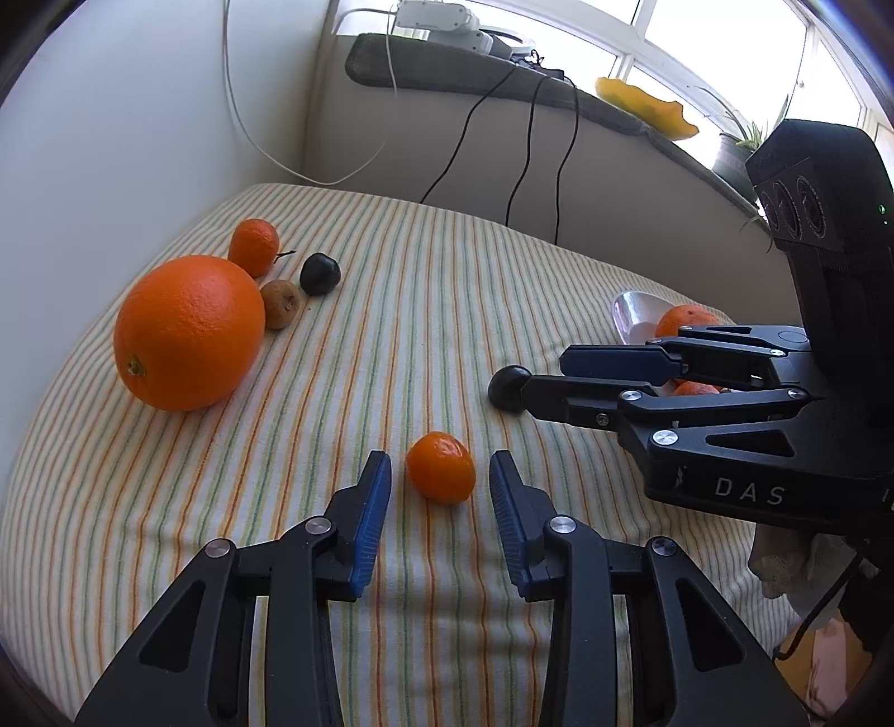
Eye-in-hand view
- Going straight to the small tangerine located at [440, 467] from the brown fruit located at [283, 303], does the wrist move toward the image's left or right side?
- right
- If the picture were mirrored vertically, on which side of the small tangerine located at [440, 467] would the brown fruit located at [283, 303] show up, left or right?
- left
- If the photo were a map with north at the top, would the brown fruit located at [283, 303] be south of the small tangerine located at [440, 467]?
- no
